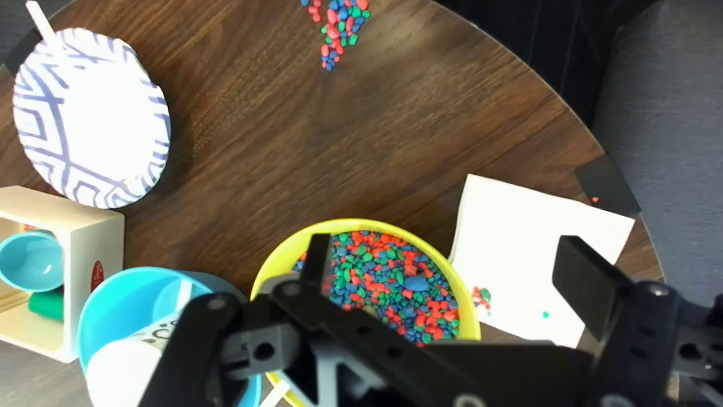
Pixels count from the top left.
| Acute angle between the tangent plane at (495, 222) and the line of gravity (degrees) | 88 deg |
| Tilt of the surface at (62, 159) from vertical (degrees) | 28 deg |
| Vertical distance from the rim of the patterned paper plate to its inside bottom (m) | 0.03 m |
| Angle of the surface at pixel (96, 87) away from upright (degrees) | 84 deg |
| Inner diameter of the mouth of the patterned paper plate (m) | 0.14 m |
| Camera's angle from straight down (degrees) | 18 deg |
